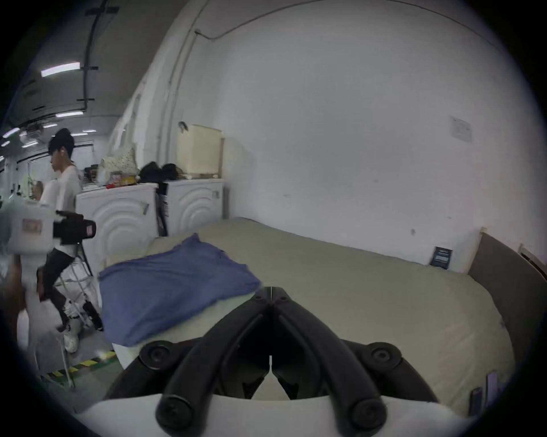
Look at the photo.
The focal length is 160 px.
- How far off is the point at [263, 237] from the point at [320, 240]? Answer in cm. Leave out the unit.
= 39.7
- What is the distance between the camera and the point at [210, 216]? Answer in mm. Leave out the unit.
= 1362
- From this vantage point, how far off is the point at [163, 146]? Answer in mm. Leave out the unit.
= 1500
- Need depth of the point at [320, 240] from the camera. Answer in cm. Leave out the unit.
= 110.0
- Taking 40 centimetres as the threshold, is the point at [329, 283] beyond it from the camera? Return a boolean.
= True
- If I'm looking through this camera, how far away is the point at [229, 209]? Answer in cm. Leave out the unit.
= 162.1
